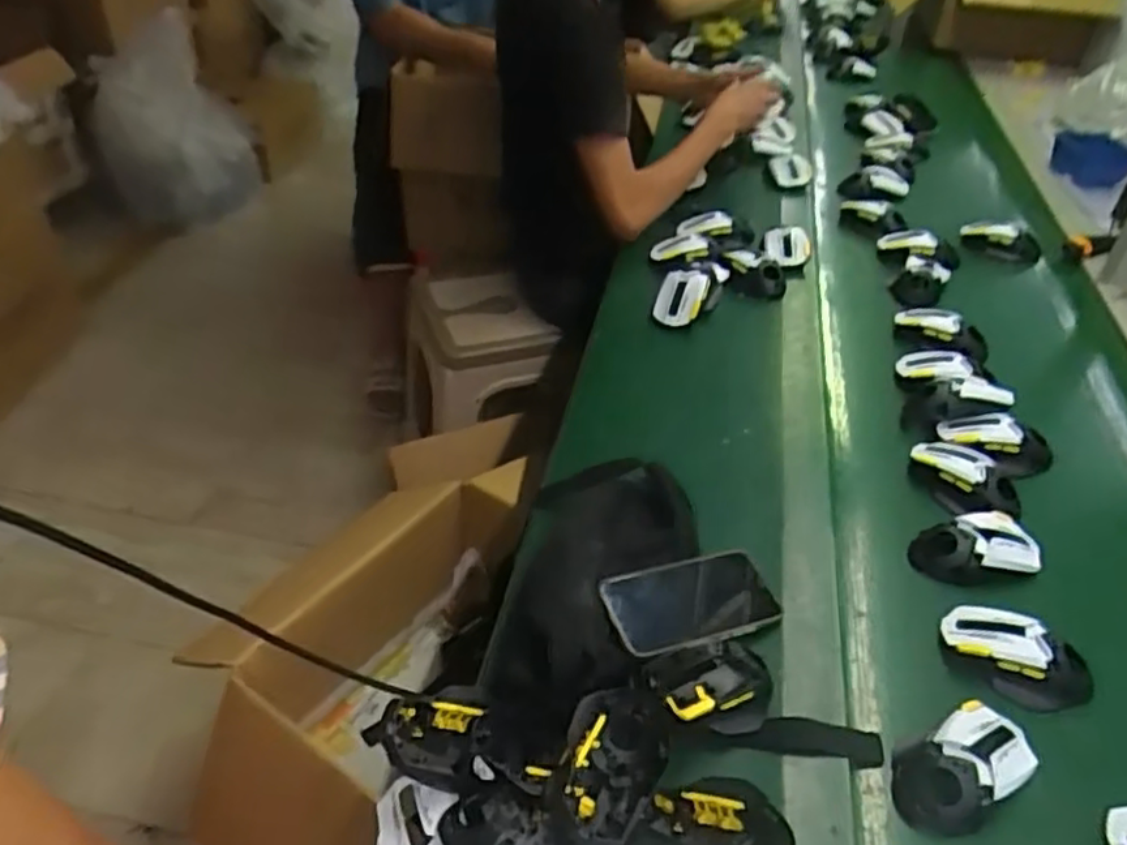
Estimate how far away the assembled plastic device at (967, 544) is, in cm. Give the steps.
Edges: (907, 559), (1035, 539)
True span ≈ 12.3 cm
Span in the image = √((1035 − 907)² + (559 − 539)²) = 130 px
Focal length ≈ 830 px
Depth = focal length × true span / span in the image = 830 × 12.3 / 130 = 78.5 cm
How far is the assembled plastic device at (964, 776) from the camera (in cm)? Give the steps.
Edges: (900, 818), (1022, 730)
True span ≈ 11.3 cm
Span in the image = √((1022 − 900)² + (818 − 730)²) = 150 px
Depth = focal length × true span / span in the image = 830 × 11.3 / 150 = 62.5 cm
